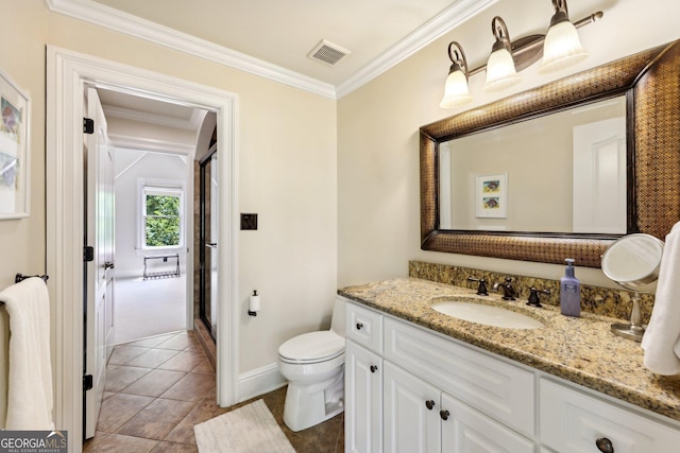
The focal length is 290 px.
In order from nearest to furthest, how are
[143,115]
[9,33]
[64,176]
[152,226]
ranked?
[9,33] → [64,176] → [143,115] → [152,226]

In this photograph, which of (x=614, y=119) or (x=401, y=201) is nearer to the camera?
(x=614, y=119)

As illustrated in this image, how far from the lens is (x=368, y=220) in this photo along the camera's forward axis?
7.26 ft

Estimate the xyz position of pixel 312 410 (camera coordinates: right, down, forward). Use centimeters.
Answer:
(-17, 116, 180)

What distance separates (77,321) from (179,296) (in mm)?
3566

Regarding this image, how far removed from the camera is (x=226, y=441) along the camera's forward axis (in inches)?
65.0

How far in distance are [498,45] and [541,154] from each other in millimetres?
510

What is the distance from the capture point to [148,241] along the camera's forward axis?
253 inches

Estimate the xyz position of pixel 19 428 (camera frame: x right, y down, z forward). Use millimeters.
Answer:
(-967, 610, 864)

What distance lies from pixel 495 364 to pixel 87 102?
2.36m

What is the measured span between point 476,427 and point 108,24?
8.37 feet

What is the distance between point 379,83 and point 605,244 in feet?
5.48

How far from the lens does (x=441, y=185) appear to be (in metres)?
1.68

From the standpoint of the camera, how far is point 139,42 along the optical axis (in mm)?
1697

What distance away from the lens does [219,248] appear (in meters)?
2.01

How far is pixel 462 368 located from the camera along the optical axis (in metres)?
0.93

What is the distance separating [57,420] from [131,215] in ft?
19.0

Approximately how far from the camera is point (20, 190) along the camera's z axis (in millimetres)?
1106

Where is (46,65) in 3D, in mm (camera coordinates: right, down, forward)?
(-1481, -814, 1442)

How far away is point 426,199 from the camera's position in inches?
67.9

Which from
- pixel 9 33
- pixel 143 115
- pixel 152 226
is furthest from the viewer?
pixel 152 226

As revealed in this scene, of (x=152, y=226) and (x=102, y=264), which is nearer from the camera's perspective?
(x=102, y=264)

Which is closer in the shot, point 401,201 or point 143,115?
point 401,201
